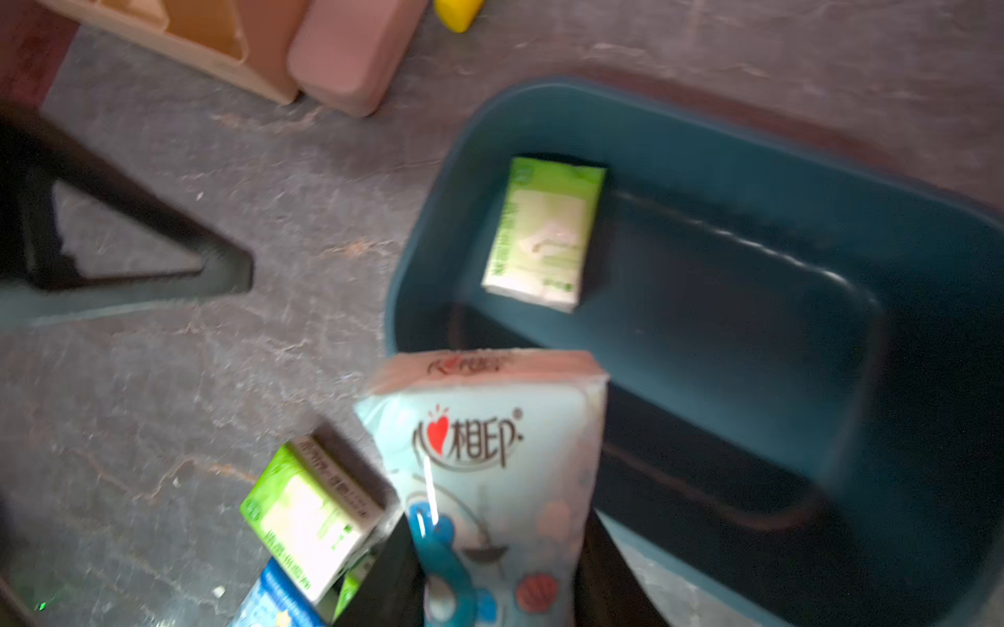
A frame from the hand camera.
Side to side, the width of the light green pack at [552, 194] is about 1.9 in.
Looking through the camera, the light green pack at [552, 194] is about 7.6 in away.
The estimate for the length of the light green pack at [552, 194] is 2.9 in.
